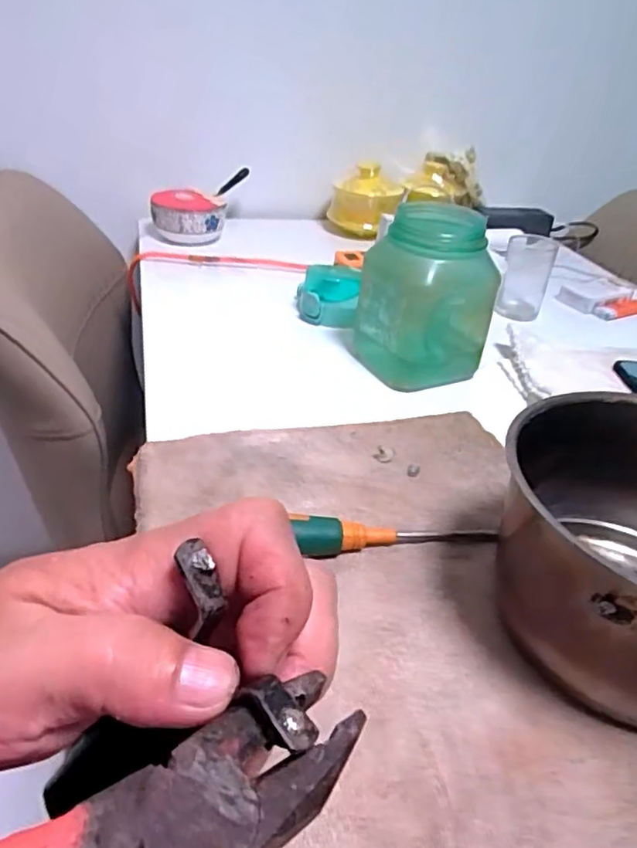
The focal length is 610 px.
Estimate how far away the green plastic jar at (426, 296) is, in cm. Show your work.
Edge pixels: (425, 201), (425, 389)
True span ≈ 17.8 cm
Span in the image = 389 - 201 = 188 px
Depth = focal length · true span / span in the image = 610 · 17.8 / 188 = 57.8 cm
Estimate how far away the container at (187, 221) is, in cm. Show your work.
Edge pixels: (150, 216), (225, 216)
True span ≈ 10.8 cm
Span in the image = 225 - 150 = 75 px
Depth = focal length · true span / span in the image = 610 · 10.8 / 75 = 87.8 cm
